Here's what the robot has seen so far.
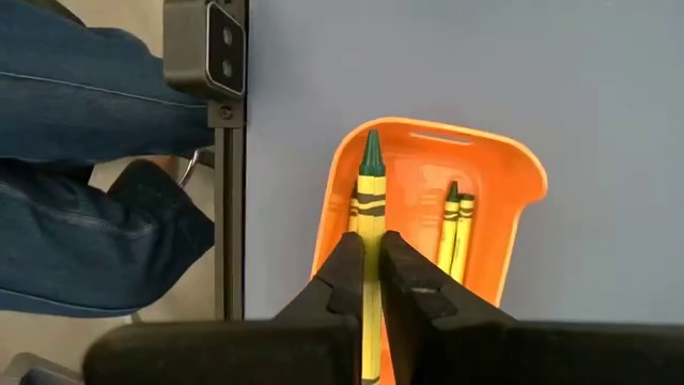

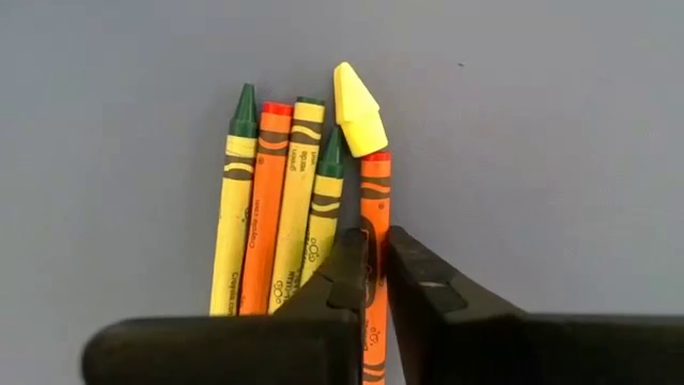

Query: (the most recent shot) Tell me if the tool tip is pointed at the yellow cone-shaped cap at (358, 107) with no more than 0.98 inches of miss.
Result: No.
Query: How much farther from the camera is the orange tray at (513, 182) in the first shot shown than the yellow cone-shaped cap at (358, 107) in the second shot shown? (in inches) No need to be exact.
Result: 4 inches.
